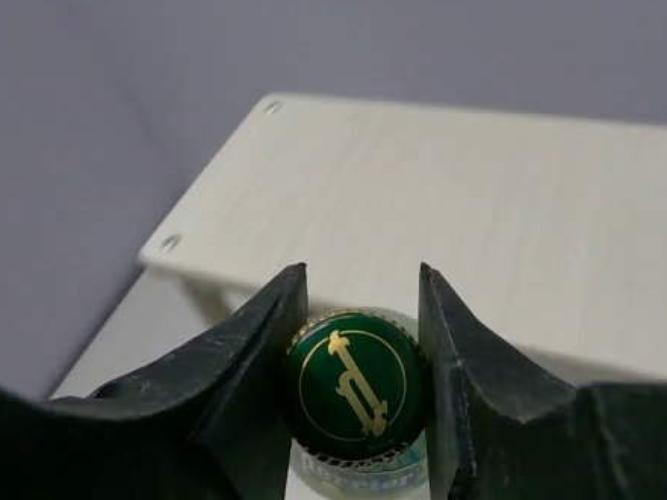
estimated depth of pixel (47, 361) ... 83cm.
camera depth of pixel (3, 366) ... 77cm.
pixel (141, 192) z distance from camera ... 93cm.
